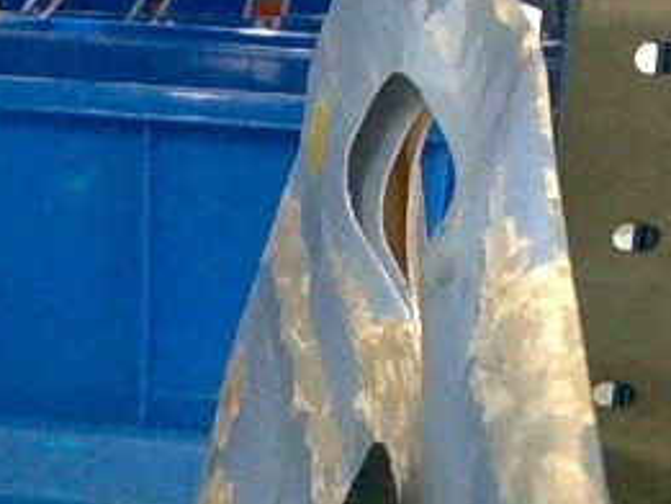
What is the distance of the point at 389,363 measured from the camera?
0.365ft

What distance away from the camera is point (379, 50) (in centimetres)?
13.1

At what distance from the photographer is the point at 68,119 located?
442 millimetres

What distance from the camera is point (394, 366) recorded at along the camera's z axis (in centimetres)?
10.9

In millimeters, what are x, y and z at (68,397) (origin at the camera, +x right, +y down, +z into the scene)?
(-123, 67, 477)

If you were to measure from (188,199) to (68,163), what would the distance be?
2.17 inches

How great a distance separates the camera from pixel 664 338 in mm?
292

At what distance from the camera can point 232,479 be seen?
0.528 feet

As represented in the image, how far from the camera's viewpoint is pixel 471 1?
3.96 inches

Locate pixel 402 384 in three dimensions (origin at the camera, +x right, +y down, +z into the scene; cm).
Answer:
(0.7, 1.4, 10.6)

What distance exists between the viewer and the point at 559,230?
0.073 metres

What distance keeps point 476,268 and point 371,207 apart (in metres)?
0.055

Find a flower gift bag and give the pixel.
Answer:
(415, 345)
